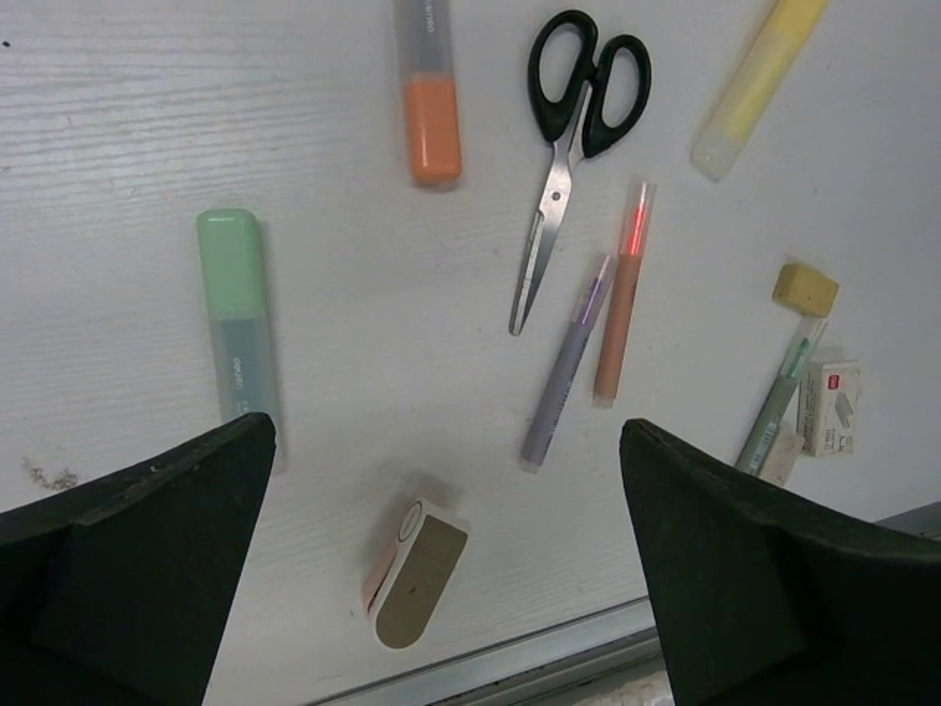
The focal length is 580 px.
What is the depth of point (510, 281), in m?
0.288
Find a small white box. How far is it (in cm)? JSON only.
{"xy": [828, 403], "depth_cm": 33.8}
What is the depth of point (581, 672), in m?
0.338
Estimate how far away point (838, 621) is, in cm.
6.2
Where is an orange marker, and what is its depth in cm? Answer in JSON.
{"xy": [427, 65], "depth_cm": 24.9}
